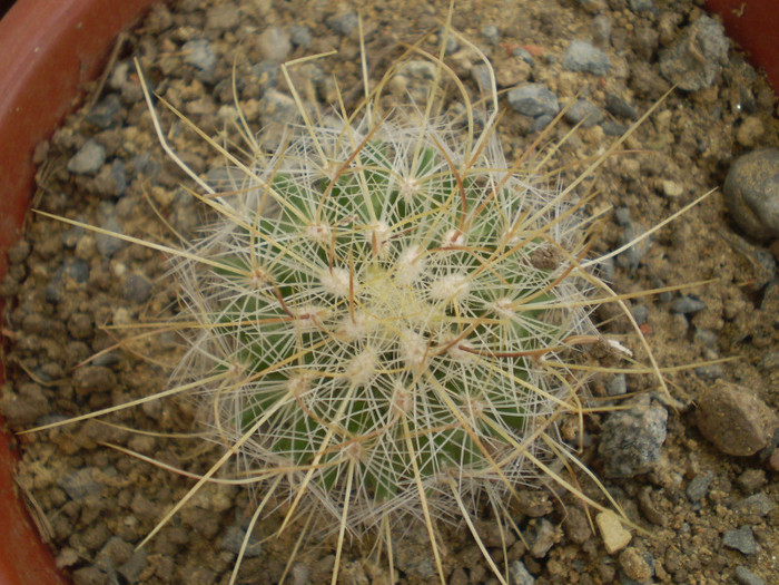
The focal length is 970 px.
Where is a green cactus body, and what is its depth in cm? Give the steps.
Position in the image: (386, 314)
Opposite edges: (309, 491), (460, 137)
Apparent span = √((460 − 309)² + (491 − 137)²) = 385 px
Physical span ≈ 4.8 cm
Distance = focal length × physical span ÷ apparent span = 970 × 4.8 ÷ 385 = 12.1 cm
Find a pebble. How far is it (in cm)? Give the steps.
Position in the image: (633, 438)
Opposite edges: (611, 476), (653, 403)
Apparent span = √((653 − 611)² + (476 − 403)²) = 84 px
Physical span ≈ 1.1 cm
Distance = focal length × physical span ÷ apparent span = 970 × 1.1 ÷ 84 = 12.7 cm
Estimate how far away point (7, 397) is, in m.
0.133
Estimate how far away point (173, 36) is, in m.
0.151
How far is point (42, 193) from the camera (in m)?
0.142
